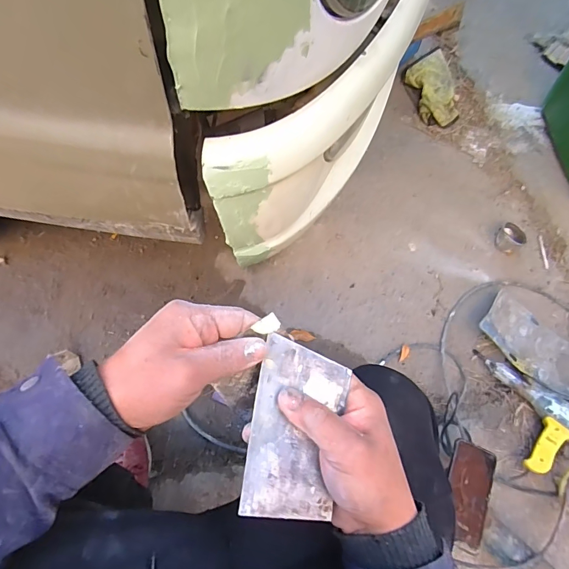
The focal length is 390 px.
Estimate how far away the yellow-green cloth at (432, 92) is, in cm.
118.9
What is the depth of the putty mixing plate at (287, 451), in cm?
30.8
